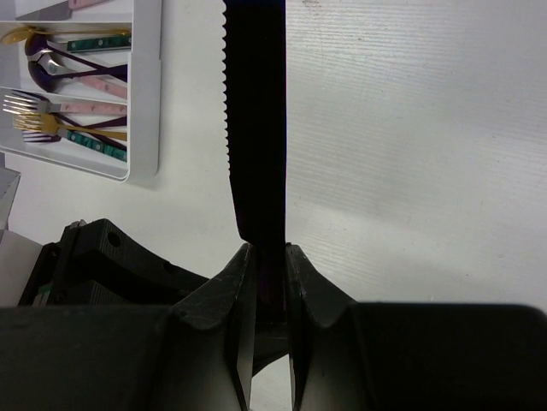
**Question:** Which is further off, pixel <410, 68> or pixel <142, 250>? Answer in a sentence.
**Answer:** Between pixel <410, 68> and pixel <142, 250>, the more distant from the lens is pixel <410, 68>.

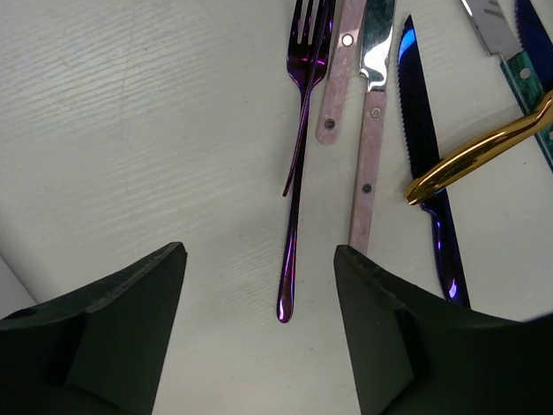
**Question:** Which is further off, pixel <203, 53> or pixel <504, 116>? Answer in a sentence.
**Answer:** Between pixel <203, 53> and pixel <504, 116>, the more distant from the lens is pixel <504, 116>.

